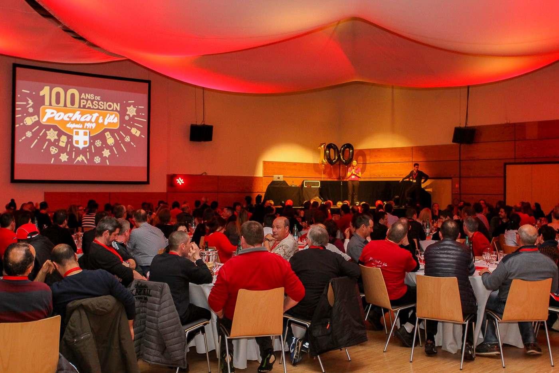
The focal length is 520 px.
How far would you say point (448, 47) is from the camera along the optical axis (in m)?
7.38

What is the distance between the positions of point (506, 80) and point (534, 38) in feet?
28.8

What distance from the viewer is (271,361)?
4621 millimetres

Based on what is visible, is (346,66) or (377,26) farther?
(346,66)

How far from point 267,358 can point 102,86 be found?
11.3 meters

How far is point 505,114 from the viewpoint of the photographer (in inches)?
593

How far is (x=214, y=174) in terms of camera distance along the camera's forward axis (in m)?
16.5

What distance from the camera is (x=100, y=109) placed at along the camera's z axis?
13805mm

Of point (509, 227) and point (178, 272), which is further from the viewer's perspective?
point (509, 227)

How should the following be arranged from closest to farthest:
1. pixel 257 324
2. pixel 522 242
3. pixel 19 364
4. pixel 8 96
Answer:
pixel 19 364 → pixel 257 324 → pixel 522 242 → pixel 8 96

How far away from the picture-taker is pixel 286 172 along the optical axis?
18125 millimetres

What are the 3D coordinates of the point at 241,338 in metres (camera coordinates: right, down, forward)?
(-0.29, 1.16, 4.00)

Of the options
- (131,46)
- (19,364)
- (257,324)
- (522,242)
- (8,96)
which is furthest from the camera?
(8,96)

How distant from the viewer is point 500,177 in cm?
1520

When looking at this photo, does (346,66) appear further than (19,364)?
Yes

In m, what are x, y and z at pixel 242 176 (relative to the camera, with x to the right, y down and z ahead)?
(-1.19, -0.33, 17.11)

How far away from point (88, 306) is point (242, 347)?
182 centimetres

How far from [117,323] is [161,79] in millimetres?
12684

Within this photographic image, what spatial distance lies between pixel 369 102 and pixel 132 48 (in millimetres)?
11950

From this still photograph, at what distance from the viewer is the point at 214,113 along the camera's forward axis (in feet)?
53.7

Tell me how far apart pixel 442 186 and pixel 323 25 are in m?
11.0

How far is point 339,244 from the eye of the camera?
634 centimetres

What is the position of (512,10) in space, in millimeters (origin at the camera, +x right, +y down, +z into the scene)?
(2561, -1939, 5766)
